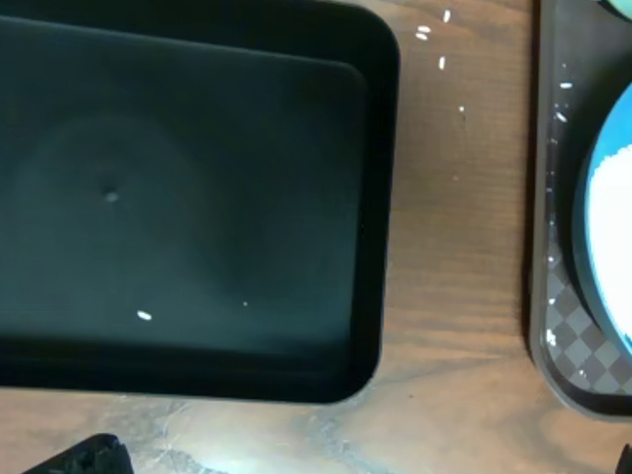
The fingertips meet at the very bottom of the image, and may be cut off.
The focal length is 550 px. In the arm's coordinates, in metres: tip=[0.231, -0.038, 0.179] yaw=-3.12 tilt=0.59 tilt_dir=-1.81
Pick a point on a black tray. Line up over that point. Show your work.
Black tray: pixel (111, 160)
Going straight down, the gripper lands at: (310, 385)
Gap right in the picture ≈ -0.100 m
Gap up in the picture ≈ 0.108 m
Picture right, in the arm's axes = (cos(yaw), sin(yaw)) = (cos(-3.12), sin(-3.12)) = (-1.000, -0.022)
Picture up, in the arm's axes = (-sin(yaw), cos(yaw)) = (0.022, -1.000)
Move = gap right × picture right + gap up × picture up = -0.100 × (-1.000, -0.022) + 0.108 × (0.022, -1.000) = (0.102, -0.106) m
Target = tip + move = (0.231, -0.038) + (0.102, -0.106) = (0.333, -0.144) m
Length of the move = √(0.102² + (-0.106)²) = 0.147 m
Lined up before moving (within 0.02 m)? 0.147 ≥ 0.02, so no
